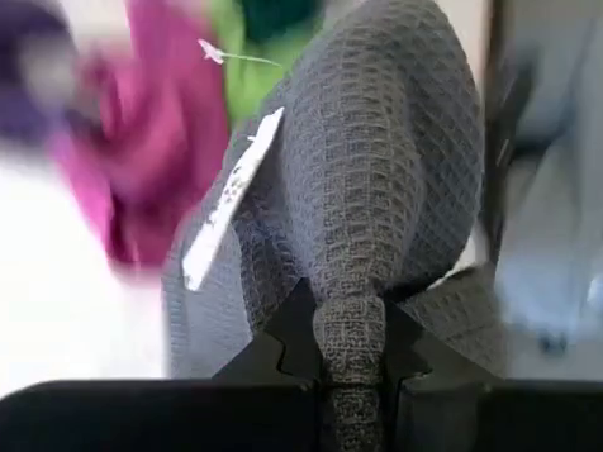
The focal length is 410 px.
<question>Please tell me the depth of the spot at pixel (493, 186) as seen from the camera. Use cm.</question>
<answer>43.9 cm</answer>
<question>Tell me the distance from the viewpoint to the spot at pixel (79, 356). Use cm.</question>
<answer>37.7 cm</answer>
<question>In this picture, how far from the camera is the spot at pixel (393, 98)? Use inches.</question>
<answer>4.0 in</answer>
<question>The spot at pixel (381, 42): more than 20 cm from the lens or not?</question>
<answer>No</answer>
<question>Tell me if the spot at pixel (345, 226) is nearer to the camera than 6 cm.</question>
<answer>No</answer>
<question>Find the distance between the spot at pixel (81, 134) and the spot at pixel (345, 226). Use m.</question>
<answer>0.340 m</answer>
